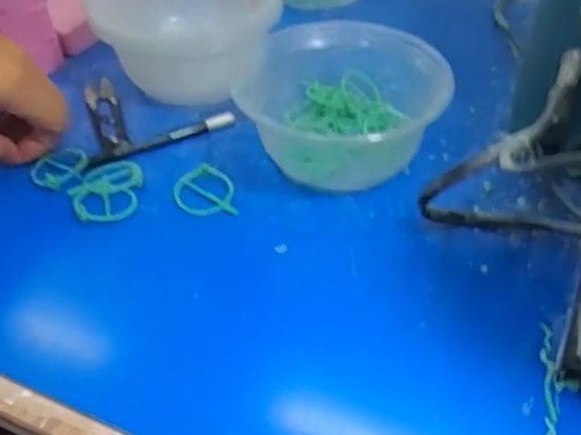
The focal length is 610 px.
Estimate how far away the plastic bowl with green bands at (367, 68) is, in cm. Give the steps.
Edges: (232, 97), (453, 97)
True size ≈ 14.9 cm
Apparent size = 453 - 232 = 221 px
Distance from the camera = focal length × true size / apparent size = 610 × 14.9 / 221 = 41.1 cm
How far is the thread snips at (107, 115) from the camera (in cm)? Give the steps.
Edges: (90, 82), (114, 152)
True size ≈ 5.4 cm
Apparent size = √((114 - 90)² + (152 - 82)²) = 74 px
Distance from the camera = focal length × true size / apparent size = 610 × 5.4 / 74 = 44.5 cm
